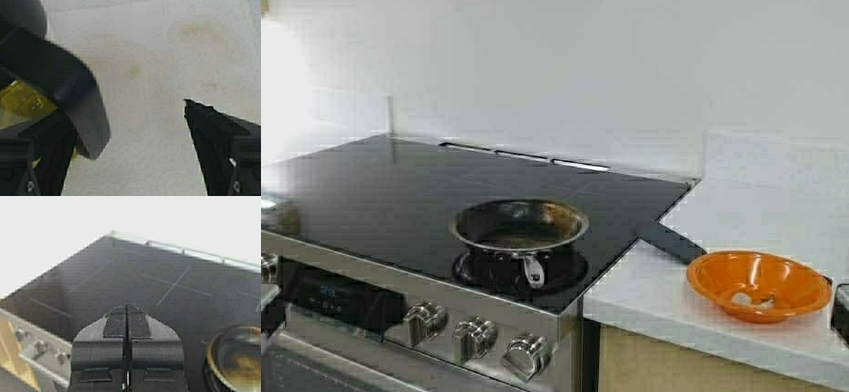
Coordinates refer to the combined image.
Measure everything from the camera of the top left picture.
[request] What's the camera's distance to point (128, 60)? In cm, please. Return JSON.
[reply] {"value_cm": 25}
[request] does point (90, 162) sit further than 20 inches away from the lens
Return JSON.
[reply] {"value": false}
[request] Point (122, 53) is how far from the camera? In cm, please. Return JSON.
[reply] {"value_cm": 25}
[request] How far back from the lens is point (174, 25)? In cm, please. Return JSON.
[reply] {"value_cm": 27}
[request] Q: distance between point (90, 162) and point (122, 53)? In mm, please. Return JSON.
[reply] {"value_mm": 106}
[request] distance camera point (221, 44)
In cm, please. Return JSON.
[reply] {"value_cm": 26}
